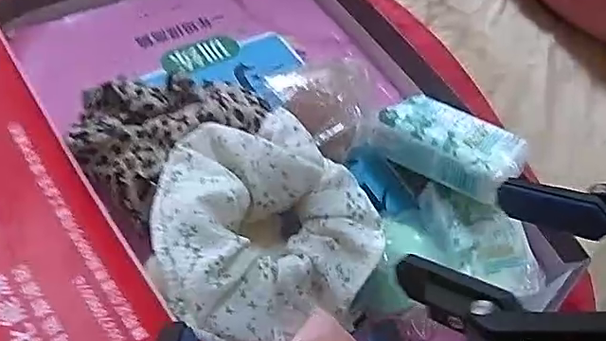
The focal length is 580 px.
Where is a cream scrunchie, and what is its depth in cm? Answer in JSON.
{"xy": [239, 293], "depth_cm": 20.8}
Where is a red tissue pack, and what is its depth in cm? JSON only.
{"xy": [12, 267], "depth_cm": 16.0}
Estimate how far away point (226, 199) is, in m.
0.215
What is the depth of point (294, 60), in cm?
35.5
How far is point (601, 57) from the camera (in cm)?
51.3
